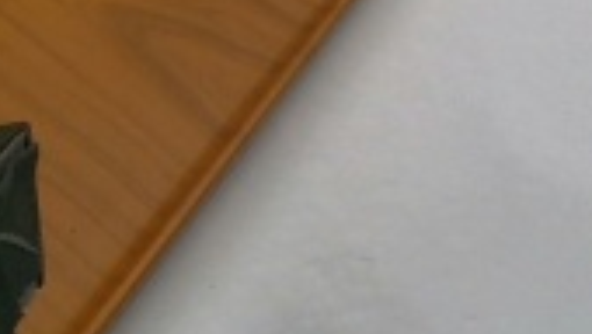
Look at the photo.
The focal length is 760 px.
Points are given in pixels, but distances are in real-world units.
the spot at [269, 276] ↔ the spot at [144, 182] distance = 3.4 centimeters.
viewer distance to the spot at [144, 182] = 16.3 centimeters.
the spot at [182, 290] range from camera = 15.6 centimeters.
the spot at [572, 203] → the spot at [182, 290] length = 8.8 centimeters.
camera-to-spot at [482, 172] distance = 17.5 centimeters.
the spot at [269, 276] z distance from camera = 15.9 centimeters.
